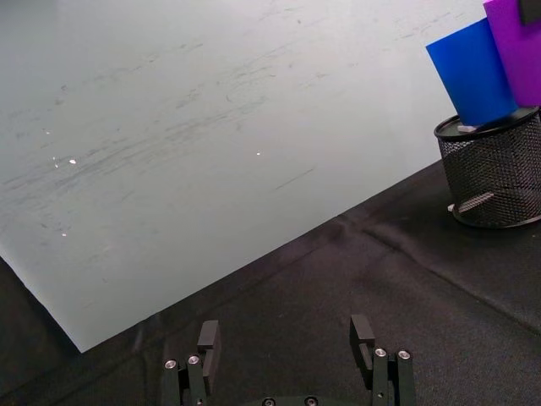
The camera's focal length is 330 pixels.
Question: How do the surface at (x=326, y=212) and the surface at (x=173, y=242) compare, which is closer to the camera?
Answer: surface at (x=173, y=242)

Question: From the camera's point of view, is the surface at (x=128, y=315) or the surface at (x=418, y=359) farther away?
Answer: surface at (x=128, y=315)

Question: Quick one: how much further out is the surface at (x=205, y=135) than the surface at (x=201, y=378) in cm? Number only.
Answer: 51.9

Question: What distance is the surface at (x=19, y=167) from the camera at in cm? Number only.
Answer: 56.7

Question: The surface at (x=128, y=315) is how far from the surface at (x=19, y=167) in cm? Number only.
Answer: 35.8

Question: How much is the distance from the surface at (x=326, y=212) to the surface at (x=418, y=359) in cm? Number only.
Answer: 56.8

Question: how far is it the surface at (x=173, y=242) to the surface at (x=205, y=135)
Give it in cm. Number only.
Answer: 23.2

